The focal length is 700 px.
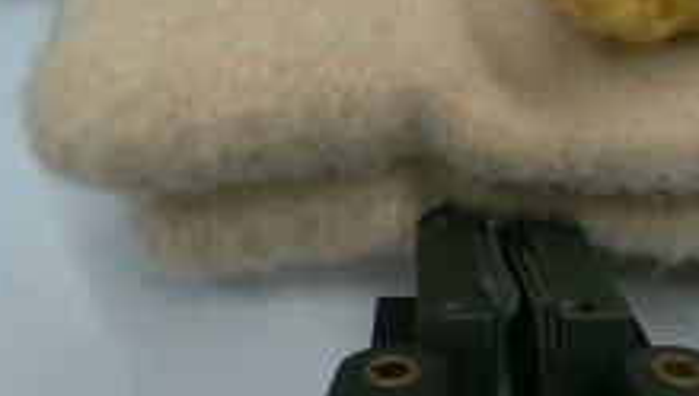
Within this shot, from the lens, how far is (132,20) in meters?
0.088

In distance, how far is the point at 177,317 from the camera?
0.124m

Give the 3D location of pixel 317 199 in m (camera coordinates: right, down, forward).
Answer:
(-0.004, 0.000, 0.094)

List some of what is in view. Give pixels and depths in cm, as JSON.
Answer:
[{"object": "cream fleece mittens", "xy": [397, 78], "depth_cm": 7.7}]

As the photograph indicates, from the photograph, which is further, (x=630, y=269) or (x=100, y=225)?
(x=100, y=225)

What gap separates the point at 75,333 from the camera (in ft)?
0.414

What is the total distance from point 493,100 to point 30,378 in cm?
9.4

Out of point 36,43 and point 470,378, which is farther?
point 36,43

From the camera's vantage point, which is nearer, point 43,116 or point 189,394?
point 43,116

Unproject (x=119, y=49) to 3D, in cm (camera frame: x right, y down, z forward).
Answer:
(-2.7, -1.8, 8.7)

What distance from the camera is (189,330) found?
4.84 inches

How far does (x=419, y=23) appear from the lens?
79mm

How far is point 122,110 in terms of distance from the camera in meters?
0.084

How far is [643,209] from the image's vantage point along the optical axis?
3.24 inches

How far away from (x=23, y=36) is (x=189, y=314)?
84 millimetres

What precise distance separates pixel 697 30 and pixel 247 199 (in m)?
0.059

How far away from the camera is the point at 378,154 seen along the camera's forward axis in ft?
0.280
